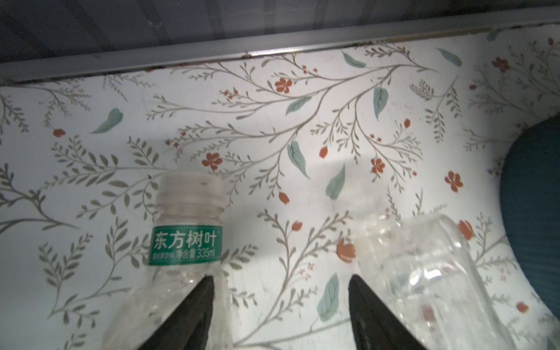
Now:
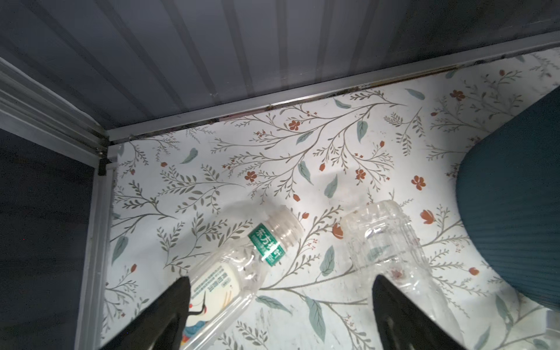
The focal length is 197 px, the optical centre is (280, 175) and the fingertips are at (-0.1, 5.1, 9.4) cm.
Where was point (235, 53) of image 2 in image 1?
out of view
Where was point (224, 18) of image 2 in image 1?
out of view
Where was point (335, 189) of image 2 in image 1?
[342, 187]
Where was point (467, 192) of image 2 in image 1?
[513, 198]
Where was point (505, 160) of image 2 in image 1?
out of view
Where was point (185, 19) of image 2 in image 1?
out of view
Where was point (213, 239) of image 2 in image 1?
[143, 265]
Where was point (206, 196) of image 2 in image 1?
[133, 191]
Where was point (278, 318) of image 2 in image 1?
out of view
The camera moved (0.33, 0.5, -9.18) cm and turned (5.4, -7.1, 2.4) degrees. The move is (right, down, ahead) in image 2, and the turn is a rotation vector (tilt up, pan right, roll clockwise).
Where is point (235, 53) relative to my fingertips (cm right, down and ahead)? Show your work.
Same point in image 1: out of view, so can't triangulate
Depth by eye: about 25.6 cm
Right of the camera: about -5.9 cm
Down from the camera: about -14.9 cm
Offset = (right, down, depth) - fingertips = (-5.9, -14.9, 25.6) - (-0.1, 5.1, 9.4) = (-5.8, -20.0, 16.2) cm
Between the fingers? no
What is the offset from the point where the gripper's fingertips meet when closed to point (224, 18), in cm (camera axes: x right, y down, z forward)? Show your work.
Same point in image 1: out of view, so can't triangulate
Depth by eye: about 21.8 cm
Right of the camera: about -6.2 cm
Down from the camera: about -16.3 cm
Offset = (right, down, depth) - fingertips = (-6.2, -16.3, 21.8) - (-0.1, 5.1, 9.4) = (-6.1, -21.4, 12.4) cm
Between the fingers? no
